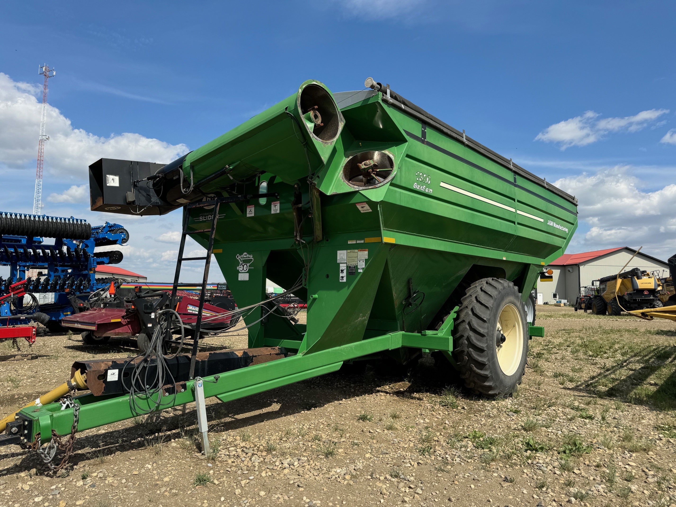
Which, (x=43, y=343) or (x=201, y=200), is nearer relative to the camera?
(x=201, y=200)

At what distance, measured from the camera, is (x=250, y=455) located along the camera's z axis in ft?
11.3

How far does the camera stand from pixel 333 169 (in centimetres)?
419

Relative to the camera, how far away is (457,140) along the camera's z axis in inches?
206

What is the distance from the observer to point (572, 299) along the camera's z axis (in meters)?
37.9

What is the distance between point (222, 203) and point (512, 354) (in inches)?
160

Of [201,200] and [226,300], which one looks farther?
[226,300]

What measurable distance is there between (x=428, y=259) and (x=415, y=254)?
299 millimetres

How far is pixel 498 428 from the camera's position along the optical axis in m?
4.13

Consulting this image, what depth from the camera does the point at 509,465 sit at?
10.9 ft

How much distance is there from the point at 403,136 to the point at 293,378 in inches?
98.1

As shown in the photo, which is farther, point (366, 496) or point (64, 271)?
point (64, 271)

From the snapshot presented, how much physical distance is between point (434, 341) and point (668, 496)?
7.43ft

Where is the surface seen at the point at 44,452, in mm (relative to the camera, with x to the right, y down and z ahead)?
(-1882, 1280, 2883)

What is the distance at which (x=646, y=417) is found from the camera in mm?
4492

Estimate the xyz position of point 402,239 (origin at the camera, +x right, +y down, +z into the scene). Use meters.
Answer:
(0.64, -0.14, 4.40)

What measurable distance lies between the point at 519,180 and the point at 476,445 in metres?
4.19

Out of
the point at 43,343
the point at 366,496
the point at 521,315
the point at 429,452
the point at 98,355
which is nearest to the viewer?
the point at 366,496

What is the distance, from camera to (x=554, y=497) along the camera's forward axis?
114 inches

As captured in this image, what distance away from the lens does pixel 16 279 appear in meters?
11.2

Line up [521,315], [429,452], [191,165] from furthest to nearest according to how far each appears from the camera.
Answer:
[521,315], [191,165], [429,452]

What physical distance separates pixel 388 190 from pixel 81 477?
10.5 feet

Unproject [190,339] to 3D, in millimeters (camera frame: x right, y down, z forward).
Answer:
(-3073, 1797, 9383)
